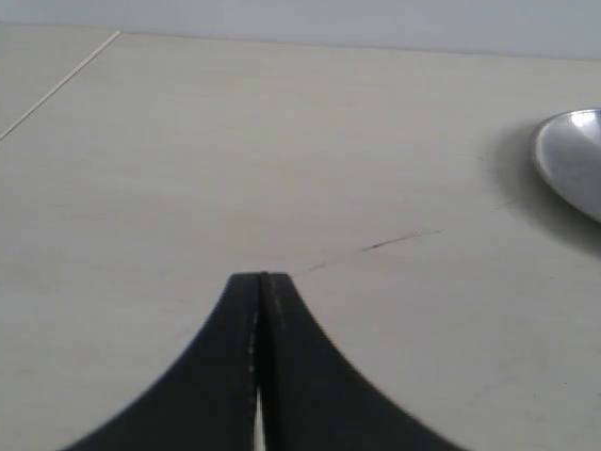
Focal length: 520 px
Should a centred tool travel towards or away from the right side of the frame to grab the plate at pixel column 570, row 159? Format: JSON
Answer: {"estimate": "towards"}
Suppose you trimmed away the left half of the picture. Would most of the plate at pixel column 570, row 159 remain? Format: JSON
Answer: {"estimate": "yes"}
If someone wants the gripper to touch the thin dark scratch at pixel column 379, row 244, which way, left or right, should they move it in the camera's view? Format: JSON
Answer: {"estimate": "right"}
